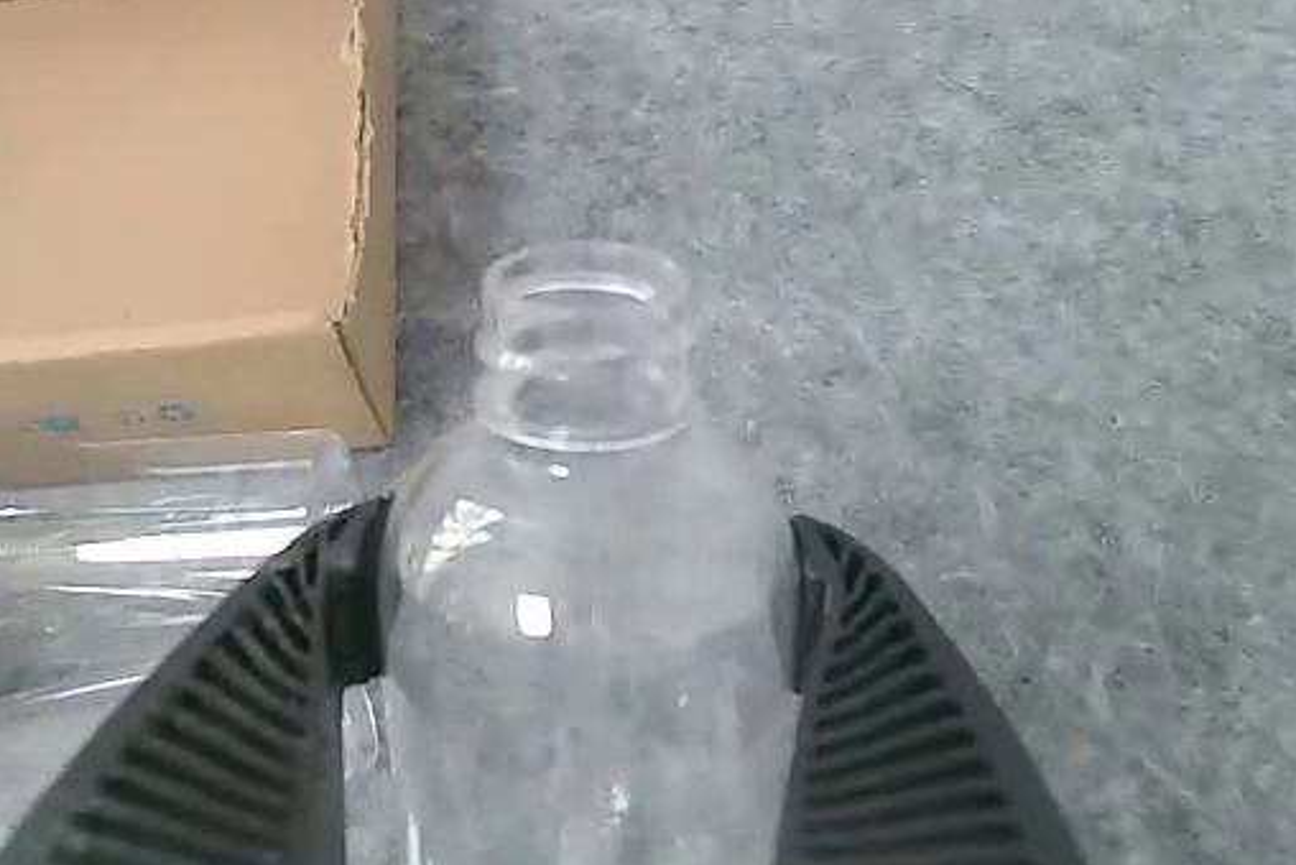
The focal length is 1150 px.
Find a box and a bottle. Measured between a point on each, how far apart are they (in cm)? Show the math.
Box: at (72, 54), depth ≈ 33.4 cm
Bottle: at (588, 616), depth ≈ 11.5 cm
Gap across the image ≈ 18.9 cm
Depth gap = 33.4 − 11.5 = 21.9 cm
Straight-line distance = √(gap across the image² + depth gap²) = √(18.9² + 21.9²) = 28.9 cm
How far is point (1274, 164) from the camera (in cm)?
28.8
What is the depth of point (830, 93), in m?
0.311
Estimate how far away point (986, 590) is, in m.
0.235
